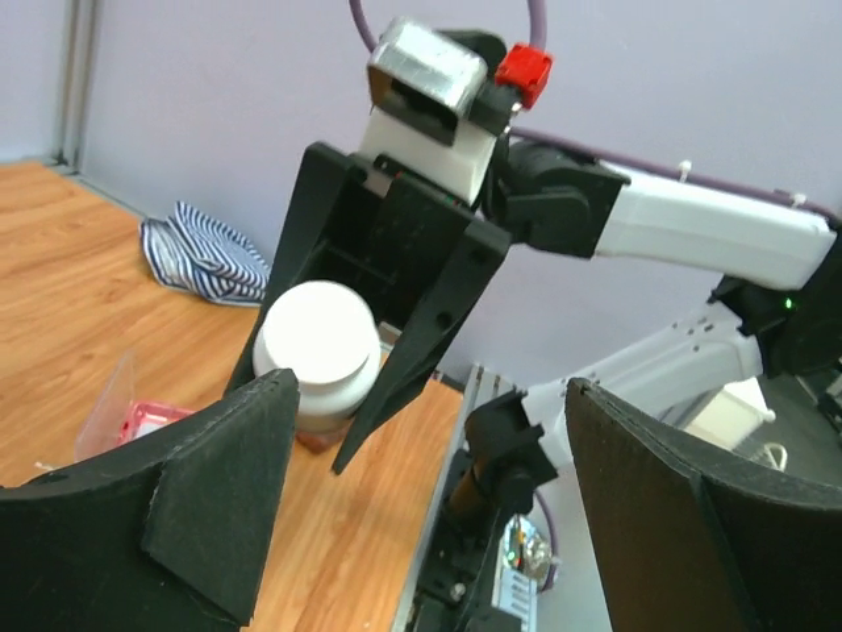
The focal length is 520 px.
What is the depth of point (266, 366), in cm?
18.3
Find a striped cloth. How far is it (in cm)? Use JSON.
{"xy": [198, 256], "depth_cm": 65.6}
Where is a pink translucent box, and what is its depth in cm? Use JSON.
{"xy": [119, 420], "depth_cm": 45.7}
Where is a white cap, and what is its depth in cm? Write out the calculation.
Pixel: (320, 325)
Endpoints: (274, 304), (366, 360)
Size in the image = √((366 - 274)² + (360 - 304)²) = 108 px
Actual size ≈ 3.9 cm
Depth = focal length · actual size / size in the image = 520 · 3.9 / 108 = 18.8 cm
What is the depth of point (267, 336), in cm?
18.0
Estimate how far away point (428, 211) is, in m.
0.236
